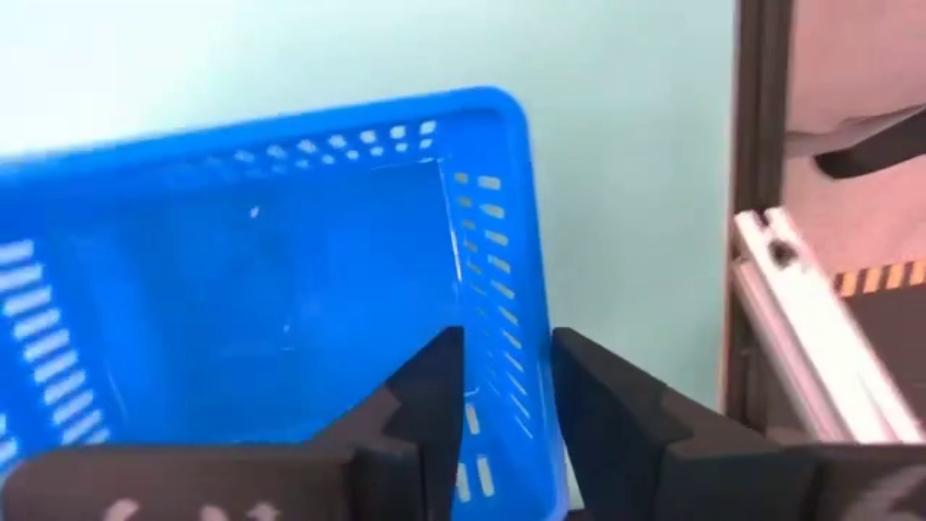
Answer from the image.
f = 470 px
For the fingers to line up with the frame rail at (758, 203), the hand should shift 101 millimeters to the right.
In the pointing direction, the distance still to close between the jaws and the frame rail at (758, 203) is 79 millimeters.
